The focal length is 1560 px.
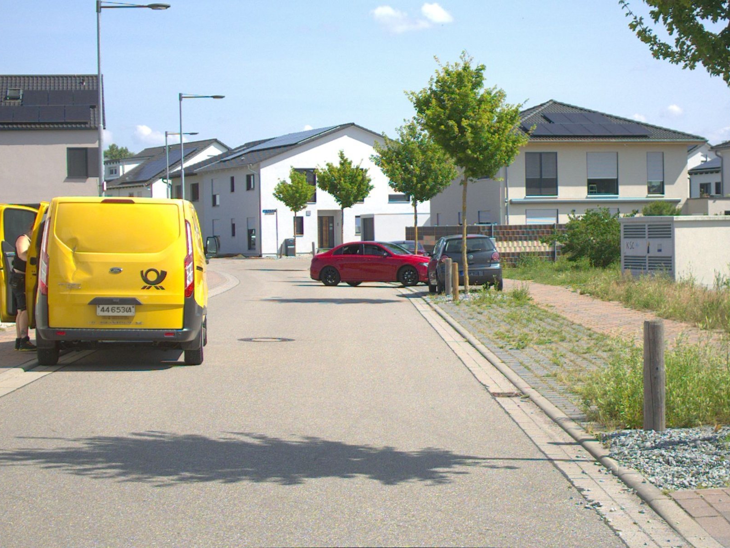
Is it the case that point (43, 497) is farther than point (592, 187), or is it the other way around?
point (592, 187)

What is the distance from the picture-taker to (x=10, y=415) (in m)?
13.7

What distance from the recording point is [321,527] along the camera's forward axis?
27.9 feet

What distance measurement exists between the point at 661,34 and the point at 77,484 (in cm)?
491

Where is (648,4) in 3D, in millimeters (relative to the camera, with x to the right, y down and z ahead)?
(1849, -1748, 10195)

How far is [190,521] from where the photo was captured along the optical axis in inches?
343

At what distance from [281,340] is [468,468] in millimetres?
12463

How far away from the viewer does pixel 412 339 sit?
23727 mm

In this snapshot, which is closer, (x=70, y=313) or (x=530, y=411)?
(x=530, y=411)

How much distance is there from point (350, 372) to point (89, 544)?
33.7 ft

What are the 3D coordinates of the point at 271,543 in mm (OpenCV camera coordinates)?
(-480, 1369, 8009)

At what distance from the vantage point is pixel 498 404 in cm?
1473

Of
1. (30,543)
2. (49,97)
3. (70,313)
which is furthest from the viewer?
(49,97)

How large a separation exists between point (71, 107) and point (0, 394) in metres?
58.5

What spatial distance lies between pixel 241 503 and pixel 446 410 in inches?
205

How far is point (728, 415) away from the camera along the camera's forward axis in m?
12.5

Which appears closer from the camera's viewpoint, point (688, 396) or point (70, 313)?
point (688, 396)

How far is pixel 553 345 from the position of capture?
2155 centimetres

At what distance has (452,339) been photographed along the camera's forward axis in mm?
23706

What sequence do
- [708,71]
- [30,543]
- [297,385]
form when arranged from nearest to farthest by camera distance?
[30,543] < [708,71] < [297,385]

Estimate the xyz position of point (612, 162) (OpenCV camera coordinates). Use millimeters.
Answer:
(12054, -5370, 76130)

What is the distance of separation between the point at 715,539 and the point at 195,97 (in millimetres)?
47612

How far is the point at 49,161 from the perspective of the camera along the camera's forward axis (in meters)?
71.1
